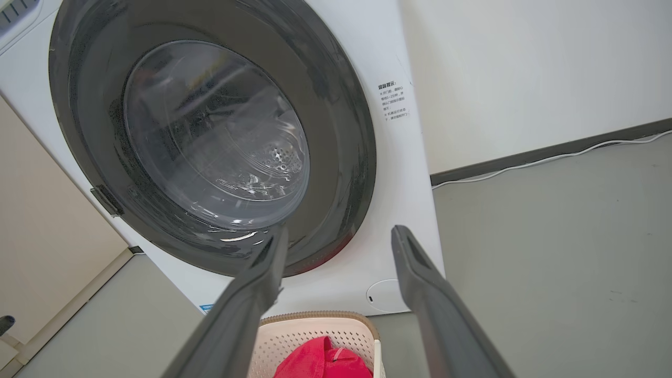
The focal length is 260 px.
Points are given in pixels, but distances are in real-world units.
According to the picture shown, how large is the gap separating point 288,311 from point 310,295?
0.087 metres

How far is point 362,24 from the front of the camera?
0.942ft

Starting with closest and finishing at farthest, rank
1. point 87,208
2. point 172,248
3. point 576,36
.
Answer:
point 172,248 < point 576,36 < point 87,208

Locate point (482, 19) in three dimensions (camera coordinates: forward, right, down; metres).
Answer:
(0.698, 0.423, -0.484)

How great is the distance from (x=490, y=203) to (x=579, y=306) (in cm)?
37.3

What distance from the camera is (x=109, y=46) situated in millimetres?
310

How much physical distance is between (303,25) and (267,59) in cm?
5.9

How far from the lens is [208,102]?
38.0cm

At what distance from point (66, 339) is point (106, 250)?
1.205 feet

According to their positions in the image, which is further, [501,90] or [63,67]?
[501,90]

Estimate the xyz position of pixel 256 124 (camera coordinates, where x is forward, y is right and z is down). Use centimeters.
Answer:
(39.1, -11.8, -10.1)

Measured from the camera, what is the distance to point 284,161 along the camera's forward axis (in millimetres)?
419

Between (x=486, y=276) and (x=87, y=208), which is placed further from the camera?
(x=87, y=208)

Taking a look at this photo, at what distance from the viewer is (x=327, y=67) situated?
0.278 m

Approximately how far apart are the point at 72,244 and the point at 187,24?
3.919 ft

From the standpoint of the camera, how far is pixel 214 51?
1.015 feet

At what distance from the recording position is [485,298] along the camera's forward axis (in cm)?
53.7

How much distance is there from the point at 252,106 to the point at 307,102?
0.362 feet

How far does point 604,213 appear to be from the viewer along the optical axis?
612mm

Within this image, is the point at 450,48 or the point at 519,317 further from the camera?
the point at 450,48

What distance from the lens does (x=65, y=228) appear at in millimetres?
955

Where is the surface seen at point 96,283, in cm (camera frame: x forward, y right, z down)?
(104.8, -101.6, 40.1)

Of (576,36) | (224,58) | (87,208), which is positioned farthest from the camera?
(87,208)
